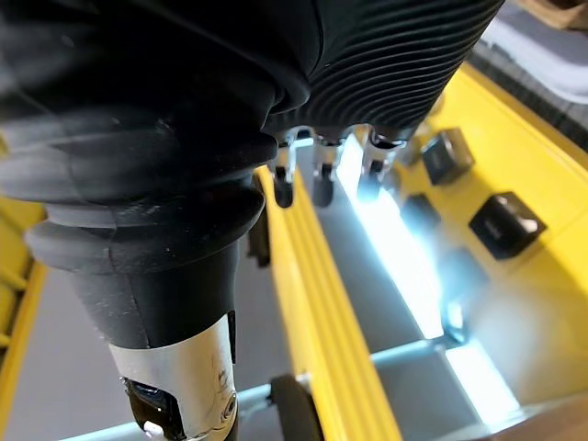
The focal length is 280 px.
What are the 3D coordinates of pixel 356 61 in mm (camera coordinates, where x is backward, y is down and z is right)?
(-74, -45, 19)

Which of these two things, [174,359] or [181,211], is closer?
[181,211]

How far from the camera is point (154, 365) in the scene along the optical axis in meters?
0.085

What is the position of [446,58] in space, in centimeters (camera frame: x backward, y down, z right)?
(-7.5, -4.7, 4.3)

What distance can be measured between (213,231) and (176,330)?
3.5 centimetres

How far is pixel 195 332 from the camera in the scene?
0.084 metres

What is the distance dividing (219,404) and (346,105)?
4.39 inches

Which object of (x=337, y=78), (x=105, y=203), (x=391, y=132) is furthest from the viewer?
(x=391, y=132)

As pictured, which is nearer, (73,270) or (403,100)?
(73,270)

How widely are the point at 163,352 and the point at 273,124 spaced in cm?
8.3

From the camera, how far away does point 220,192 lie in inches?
2.64

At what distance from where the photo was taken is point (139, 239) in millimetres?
61

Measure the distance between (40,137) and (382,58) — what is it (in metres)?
0.078

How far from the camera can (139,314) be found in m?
0.075

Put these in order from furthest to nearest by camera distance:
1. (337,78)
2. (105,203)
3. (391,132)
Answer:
(391,132)
(337,78)
(105,203)

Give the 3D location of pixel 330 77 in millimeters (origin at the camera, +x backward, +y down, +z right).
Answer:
(-80, -44, 12)

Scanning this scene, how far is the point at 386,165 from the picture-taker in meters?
0.148

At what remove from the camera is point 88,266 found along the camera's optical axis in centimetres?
6.1

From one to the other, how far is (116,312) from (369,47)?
94 millimetres

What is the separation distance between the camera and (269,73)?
6.1 centimetres

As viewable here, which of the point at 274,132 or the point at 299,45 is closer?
the point at 299,45

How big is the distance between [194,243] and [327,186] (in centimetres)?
12.0

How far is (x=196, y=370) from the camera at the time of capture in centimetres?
9.0
